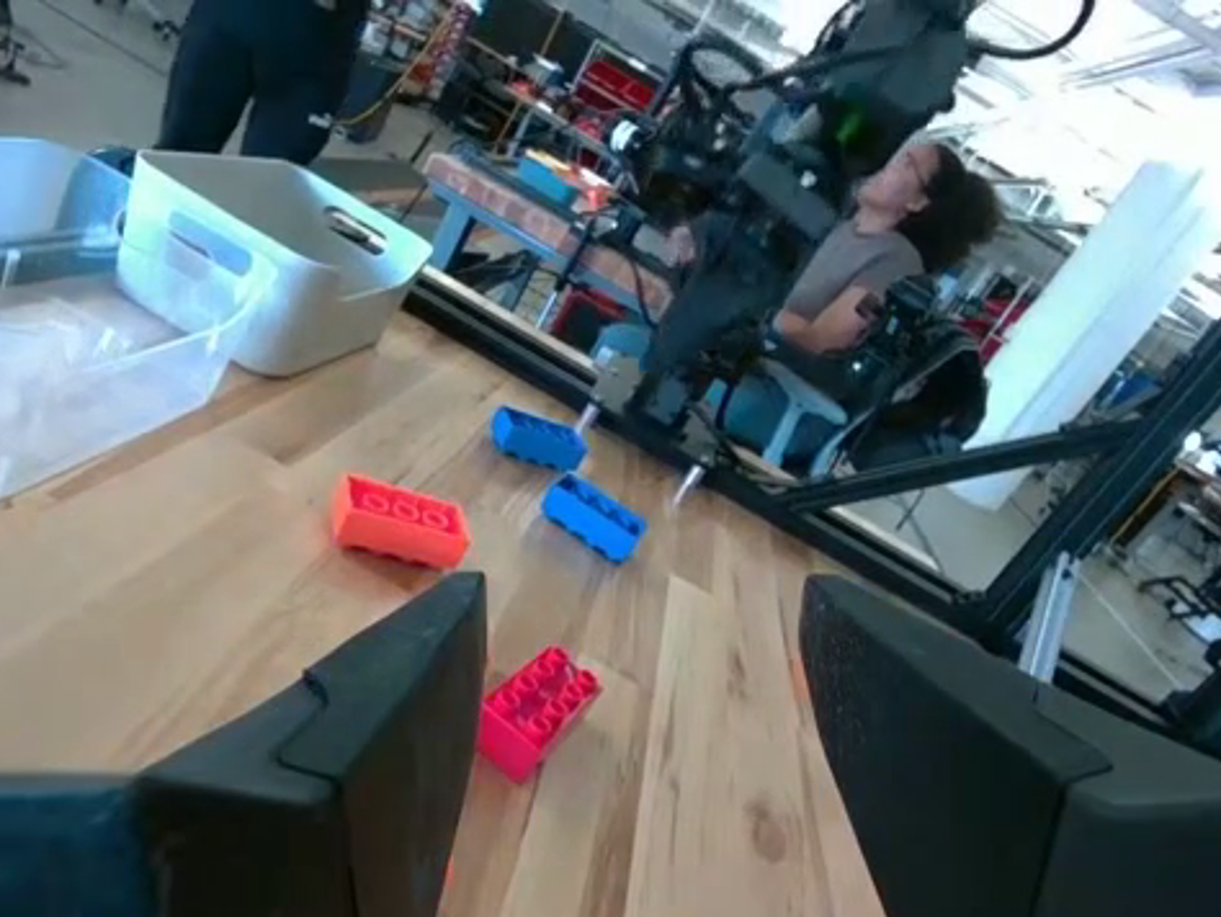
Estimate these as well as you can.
Width across the red block at (534,709), please.
3.2 centimeters
Camera distance of the blue block at (580,506)?
It's 53.3 centimeters away.
Along the viewing direction, how far away is the red block at (534,709)?
I'd estimate 34.1 centimeters.
